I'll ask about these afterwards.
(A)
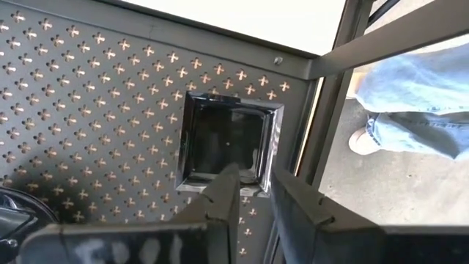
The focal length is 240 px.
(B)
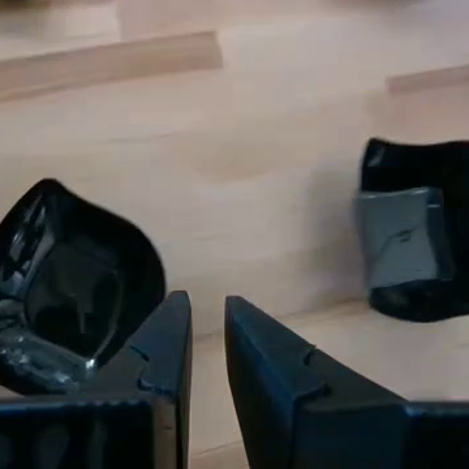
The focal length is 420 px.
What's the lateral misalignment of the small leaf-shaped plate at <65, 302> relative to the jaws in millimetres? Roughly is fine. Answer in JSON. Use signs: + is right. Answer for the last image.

{"right_mm": -62}

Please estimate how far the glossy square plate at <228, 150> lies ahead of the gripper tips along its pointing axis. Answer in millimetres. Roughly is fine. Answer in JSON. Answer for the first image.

{"result_mm": 60}

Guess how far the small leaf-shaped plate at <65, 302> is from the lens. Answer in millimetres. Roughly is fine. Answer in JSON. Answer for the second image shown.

{"result_mm": 201}

